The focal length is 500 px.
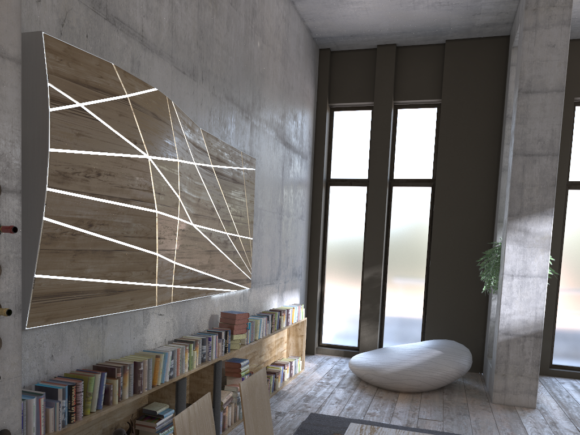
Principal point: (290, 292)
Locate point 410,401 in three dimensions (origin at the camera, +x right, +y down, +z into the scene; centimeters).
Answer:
(149, 135, 613)

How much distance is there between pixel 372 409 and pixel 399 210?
151 inches

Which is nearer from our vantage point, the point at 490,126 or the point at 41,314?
the point at 41,314

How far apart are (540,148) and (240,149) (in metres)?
3.53

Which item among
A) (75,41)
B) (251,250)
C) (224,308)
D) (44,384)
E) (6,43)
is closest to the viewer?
(6,43)

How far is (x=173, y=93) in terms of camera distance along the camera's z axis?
4.03 meters

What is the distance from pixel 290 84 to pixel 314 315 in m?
3.70

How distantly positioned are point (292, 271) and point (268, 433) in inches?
203

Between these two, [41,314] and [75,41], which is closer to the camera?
[41,314]

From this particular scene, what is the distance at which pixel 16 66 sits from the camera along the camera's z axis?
218 cm

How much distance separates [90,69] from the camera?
2730 mm

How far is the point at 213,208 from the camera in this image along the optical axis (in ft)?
15.4

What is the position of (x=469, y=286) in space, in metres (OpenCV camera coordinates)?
(2.82, -0.09, 7.79)

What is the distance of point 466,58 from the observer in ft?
24.9

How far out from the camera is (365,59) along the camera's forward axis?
8126 millimetres

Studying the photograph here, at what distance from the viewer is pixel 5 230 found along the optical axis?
6.82 ft

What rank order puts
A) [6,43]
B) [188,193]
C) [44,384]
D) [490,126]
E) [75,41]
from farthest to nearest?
[490,126] > [188,193] > [75,41] > [44,384] > [6,43]

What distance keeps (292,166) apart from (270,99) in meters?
1.24

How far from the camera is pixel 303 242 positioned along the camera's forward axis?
8.10 m

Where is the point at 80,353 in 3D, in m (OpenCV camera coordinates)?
(-1.34, 0.39, 3.17)

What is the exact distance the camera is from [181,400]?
155 inches

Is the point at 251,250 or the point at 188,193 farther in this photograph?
the point at 251,250

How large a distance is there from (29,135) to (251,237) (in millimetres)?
3387
